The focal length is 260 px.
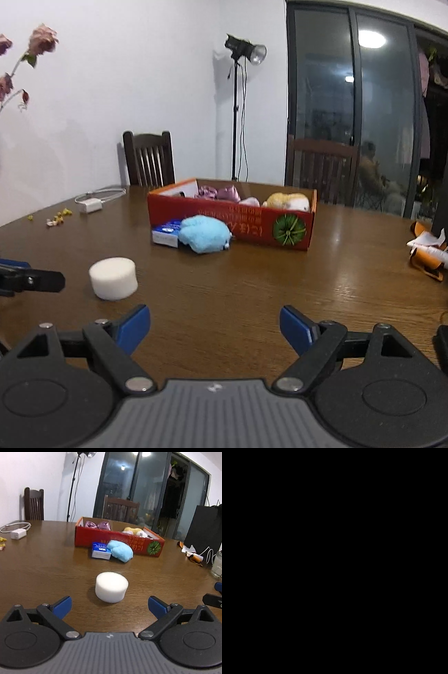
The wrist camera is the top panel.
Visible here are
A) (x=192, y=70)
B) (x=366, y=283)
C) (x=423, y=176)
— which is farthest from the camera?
(x=423, y=176)

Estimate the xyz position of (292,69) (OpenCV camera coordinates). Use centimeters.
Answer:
(57.6, -131.3, 182.0)

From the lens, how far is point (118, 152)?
3.456ft

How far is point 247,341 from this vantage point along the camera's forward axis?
8.92 inches

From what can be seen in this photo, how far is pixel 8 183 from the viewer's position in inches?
22.09

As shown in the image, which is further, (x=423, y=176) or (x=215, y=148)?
(x=423, y=176)

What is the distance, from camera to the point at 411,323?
0.23 meters

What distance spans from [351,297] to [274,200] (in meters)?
0.34

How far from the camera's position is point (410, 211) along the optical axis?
1802mm

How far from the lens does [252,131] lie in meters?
2.02

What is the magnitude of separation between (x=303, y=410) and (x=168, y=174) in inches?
55.07

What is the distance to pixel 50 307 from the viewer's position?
25.1cm

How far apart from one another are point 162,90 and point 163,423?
1.52 meters

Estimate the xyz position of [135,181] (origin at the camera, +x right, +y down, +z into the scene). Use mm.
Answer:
(-389, -194, 1081)

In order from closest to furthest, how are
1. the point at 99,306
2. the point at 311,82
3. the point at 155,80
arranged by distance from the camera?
the point at 99,306, the point at 155,80, the point at 311,82

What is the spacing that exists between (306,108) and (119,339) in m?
2.25

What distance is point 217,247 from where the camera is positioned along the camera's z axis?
16.21 inches

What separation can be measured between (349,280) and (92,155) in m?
0.97

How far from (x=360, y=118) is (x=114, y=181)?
188.4cm

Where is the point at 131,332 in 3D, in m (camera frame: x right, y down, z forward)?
(-0.042, 0.049, 0.103)

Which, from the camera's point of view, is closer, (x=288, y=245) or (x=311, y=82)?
(x=288, y=245)

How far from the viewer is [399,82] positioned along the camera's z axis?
156.4 centimetres

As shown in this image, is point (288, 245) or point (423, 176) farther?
point (423, 176)
